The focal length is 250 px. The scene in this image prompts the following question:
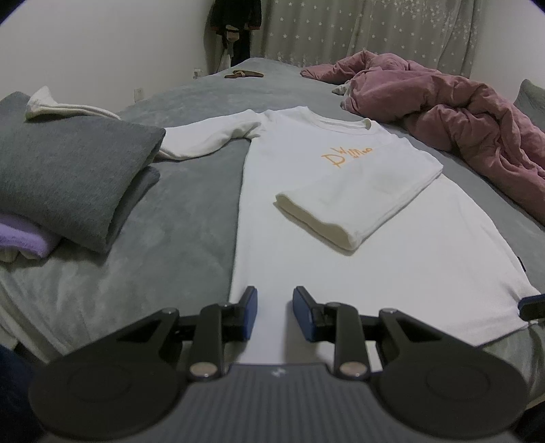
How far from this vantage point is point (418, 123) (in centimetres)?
52.6

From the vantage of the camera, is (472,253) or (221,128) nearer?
(472,253)

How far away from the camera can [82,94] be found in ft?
2.477

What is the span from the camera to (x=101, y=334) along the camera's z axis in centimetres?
11.3

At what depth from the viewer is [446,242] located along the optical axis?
0.235 meters

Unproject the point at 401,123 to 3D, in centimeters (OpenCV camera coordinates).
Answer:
(33.6, -30.4, 59.2)

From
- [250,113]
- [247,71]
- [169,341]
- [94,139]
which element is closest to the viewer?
[169,341]

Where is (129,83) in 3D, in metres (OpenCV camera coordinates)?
(-0.854, -0.858, 1.070)

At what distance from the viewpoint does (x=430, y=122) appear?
49.3 cm

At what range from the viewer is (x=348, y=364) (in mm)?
61

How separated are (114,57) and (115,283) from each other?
1.404m

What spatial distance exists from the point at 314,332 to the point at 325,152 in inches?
12.09

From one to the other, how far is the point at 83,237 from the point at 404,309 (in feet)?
0.761

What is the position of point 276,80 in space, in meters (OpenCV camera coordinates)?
(-0.011, -0.595, 0.861)

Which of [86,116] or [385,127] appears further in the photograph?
[385,127]

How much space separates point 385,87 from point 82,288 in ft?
2.324

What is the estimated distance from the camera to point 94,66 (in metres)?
0.755

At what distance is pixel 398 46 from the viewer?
179.5cm

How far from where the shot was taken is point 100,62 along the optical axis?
30.76 inches

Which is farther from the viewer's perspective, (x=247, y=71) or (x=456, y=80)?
(x=247, y=71)

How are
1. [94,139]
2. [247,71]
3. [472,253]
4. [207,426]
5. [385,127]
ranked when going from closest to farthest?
[207,426] → [94,139] → [472,253] → [385,127] → [247,71]

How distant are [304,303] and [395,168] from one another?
12.06 inches

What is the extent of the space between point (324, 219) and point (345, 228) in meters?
0.020
